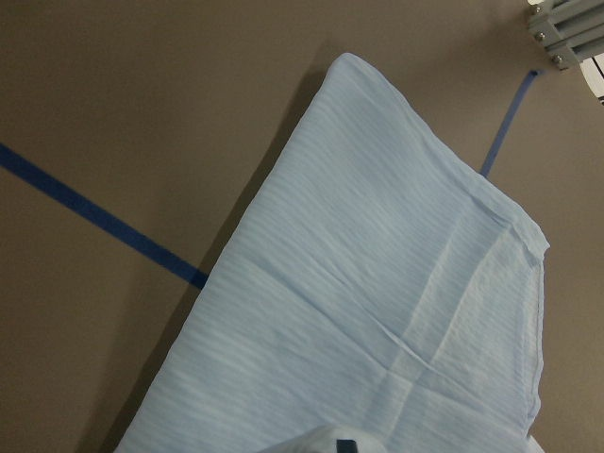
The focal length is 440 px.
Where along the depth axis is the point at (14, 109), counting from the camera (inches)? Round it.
About 9 inches.
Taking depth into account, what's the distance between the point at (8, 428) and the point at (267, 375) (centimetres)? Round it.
It comes to 15 centimetres.
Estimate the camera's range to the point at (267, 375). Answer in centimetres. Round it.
I'd estimate 30 centimetres.
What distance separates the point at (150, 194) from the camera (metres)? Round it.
About 0.27 metres.
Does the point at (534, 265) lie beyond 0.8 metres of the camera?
no
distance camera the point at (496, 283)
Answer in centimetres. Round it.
That's 41 centimetres.
